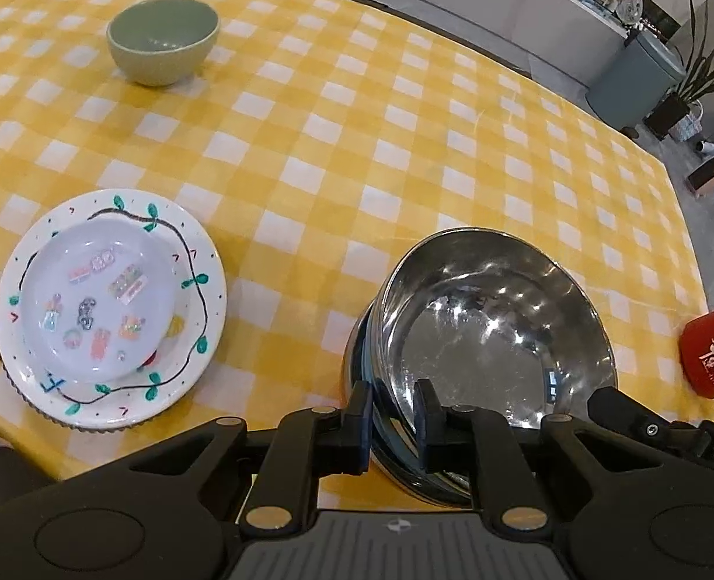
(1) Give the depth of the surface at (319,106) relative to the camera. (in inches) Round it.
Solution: 13 in
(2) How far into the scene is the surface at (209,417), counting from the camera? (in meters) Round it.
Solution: 0.21 m
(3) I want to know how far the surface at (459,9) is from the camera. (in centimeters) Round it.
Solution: 131 cm
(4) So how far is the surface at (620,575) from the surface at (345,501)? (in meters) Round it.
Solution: 0.20 m
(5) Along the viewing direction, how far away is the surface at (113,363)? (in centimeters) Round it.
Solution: 19 cm
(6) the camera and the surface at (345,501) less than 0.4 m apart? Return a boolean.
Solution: true
